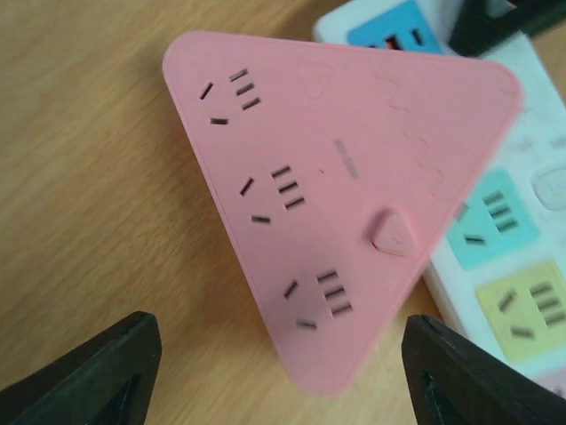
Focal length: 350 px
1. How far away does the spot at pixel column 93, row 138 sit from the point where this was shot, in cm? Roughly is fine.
Depth: 15 centimeters.
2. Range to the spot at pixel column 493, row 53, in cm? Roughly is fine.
Somewhere near 15 centimeters.
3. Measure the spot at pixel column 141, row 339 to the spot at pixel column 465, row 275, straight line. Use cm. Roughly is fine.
That's roughly 13 centimeters.
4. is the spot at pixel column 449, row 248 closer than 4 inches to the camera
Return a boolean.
false
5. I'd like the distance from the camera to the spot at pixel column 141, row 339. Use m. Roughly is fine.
The spot at pixel column 141, row 339 sits about 0.09 meters away.
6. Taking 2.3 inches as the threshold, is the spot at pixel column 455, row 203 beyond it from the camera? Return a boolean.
true
